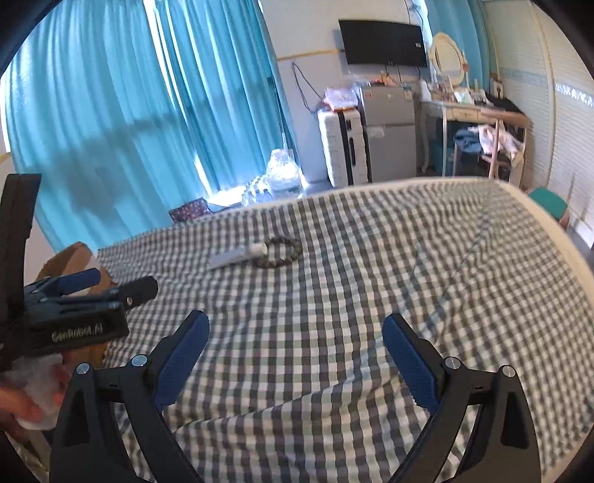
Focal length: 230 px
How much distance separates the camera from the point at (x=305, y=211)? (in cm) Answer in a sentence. Along the camera's viewing axis, the point at (x=305, y=211) is 38.8 centimetres out.
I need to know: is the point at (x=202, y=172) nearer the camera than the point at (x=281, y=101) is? no
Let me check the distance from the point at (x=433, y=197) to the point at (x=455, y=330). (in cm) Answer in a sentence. Measured in 3D, the distance from the point at (x=433, y=197) to the point at (x=455, y=330) is 24.8 centimetres.
